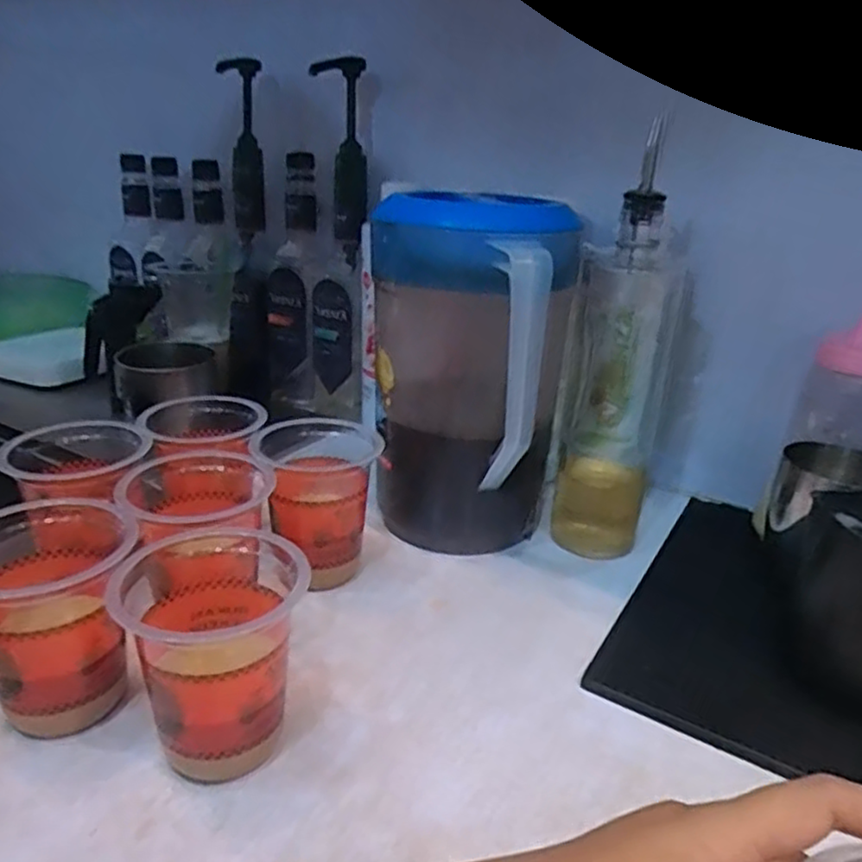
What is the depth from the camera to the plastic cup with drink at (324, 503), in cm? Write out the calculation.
Edge pixels: (316, 416), (316, 591)
Real size across the line of sight: about 12.5 cm
Apparent size = 591 - 416 = 175 px
Focal length: about 690 px
Distance = focal length * real size / apparent size = 690 * 12.5 / 175 = 49.3 cm
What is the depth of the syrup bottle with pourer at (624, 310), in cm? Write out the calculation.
Edge pixels: (657, 116), (599, 560)
Real size across the line of sight: about 34.7 cm
Apparent size = sqrt((657 - 599)^2 + (560 - 116)^2) = 448 px
Distance = focal length * real size / apparent size = 690 * 34.7 / 448 = 53.4 cm
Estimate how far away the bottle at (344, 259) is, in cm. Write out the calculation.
Edge pixels: (340, 56), (338, 417)
Real size across the line of sight: about 38.2 cm
Apparent size = sqrt((340 - 338)^2 + (417 - 56)^2) = 361 px
Distance = focal length * real size / apparent size = 690 * 38.2 / 361 = 73.0 cm
